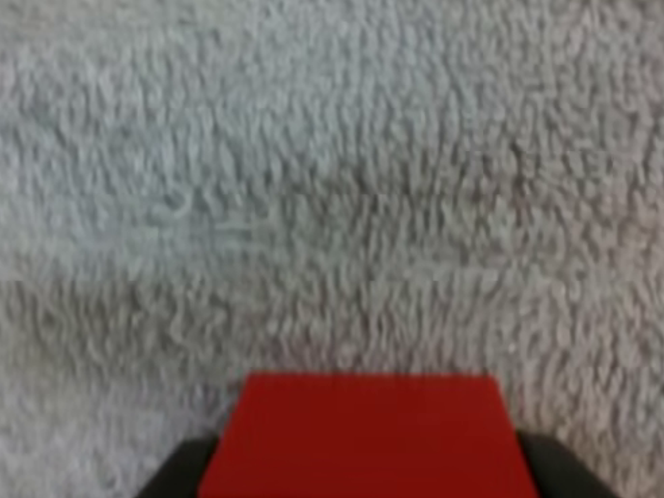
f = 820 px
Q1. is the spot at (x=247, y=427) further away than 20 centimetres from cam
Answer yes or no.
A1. No.

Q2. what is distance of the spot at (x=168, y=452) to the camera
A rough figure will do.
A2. Around 14 centimetres.

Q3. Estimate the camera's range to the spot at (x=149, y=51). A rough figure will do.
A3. Around 12 centimetres.

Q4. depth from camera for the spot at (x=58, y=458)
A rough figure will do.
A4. Around 14 centimetres.

